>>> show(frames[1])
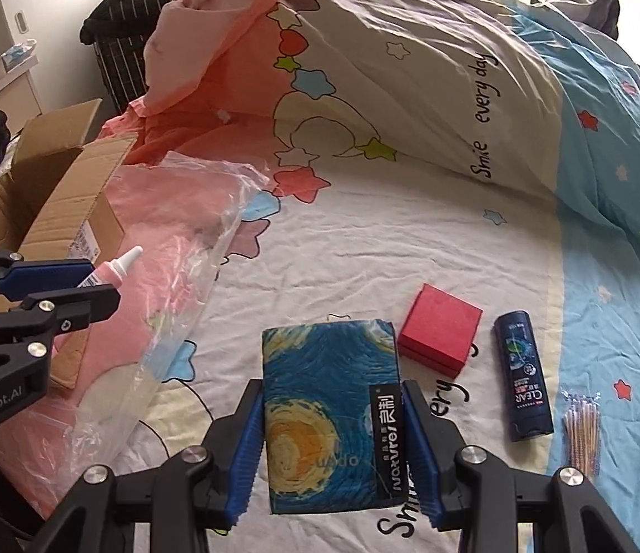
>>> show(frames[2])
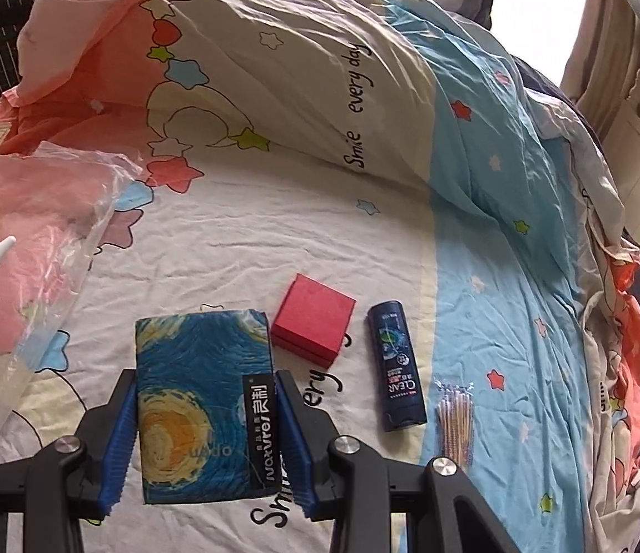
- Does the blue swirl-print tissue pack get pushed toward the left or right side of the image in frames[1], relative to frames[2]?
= right
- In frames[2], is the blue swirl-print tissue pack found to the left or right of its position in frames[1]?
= left
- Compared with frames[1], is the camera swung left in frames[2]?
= no
